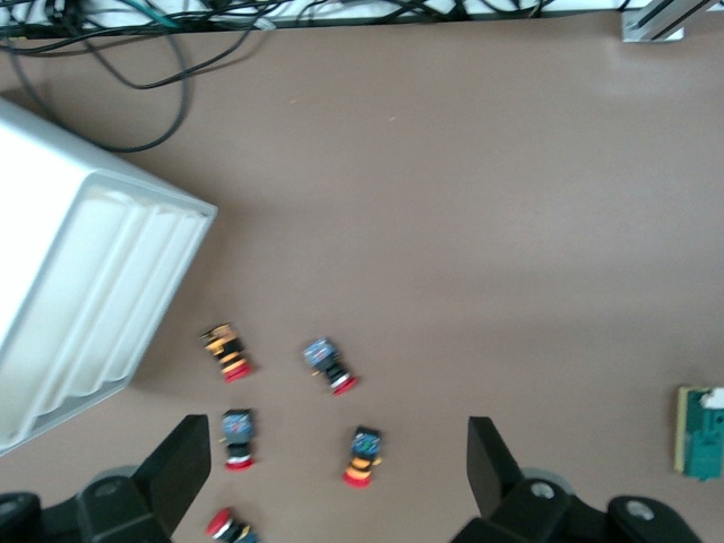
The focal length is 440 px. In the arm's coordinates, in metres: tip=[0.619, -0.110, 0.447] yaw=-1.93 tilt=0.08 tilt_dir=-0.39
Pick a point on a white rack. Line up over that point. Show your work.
White rack: at (79, 294)
Spot straight below the gripper: (358, 317)
Gap right in the picture ≈ -0.252 m
Gap up in the picture ≈ 0.048 m
Picture right, in the arm's axes = (cos(yaw), sin(yaw)) = (cos(-1.93), sin(-1.93)) = (-0.352, -0.936)
Picture up, in the arm's axes = (-sin(yaw), cos(yaw)) = (0.936, -0.352)
Move = gap right × picture right + gap up × picture up = -0.252 × (-0.352, -0.936) + 0.048 × (0.936, -0.352) = (0.134, 0.219) m
New position = tip + move = (0.619, -0.110) + (0.134, 0.219) = (0.753, 0.109) m
Length of the move = √(0.134² + 0.219²) = 0.257 m
Lined up before the move (within 0.02 m)? 0.257 ≥ 0.02, so no
